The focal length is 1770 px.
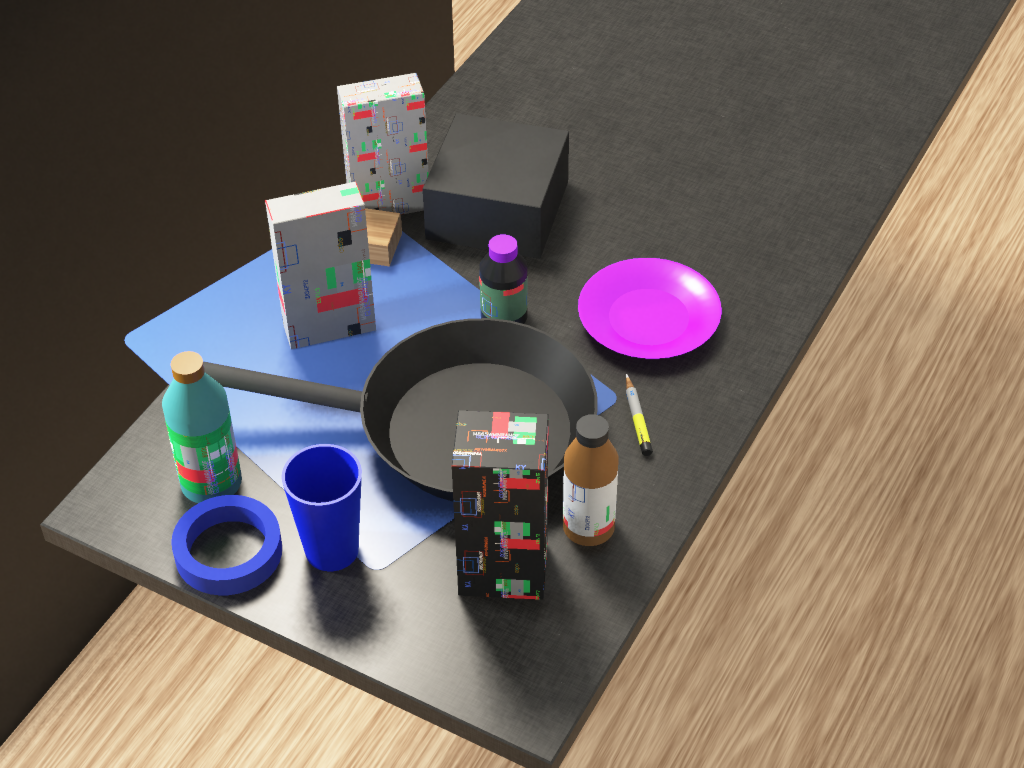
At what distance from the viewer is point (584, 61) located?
2249 mm

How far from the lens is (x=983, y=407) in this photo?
2.909m

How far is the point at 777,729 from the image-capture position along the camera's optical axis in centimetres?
249.8

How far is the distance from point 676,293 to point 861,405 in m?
1.047

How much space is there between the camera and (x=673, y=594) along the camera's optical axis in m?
2.659

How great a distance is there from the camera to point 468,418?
158.2cm

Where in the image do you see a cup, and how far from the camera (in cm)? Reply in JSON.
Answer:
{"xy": [331, 520], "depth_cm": 163.5}

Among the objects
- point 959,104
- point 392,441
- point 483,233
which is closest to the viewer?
point 392,441

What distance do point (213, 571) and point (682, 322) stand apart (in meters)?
0.582

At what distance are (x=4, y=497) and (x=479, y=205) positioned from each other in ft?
2.541

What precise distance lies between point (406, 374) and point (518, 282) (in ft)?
0.504

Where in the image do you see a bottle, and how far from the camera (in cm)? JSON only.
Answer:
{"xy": [200, 431], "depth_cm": 168.4}

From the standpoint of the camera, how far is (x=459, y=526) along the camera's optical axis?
1606 millimetres

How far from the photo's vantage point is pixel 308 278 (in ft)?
6.036

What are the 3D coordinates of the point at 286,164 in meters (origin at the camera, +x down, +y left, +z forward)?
(-0.326, 0.335, 2.634)

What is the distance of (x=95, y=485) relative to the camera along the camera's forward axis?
70.12 inches

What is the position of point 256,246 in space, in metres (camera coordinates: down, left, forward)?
(-0.205, 0.380, 2.640)

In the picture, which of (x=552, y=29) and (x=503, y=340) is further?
(x=552, y=29)

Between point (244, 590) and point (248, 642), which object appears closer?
point (244, 590)
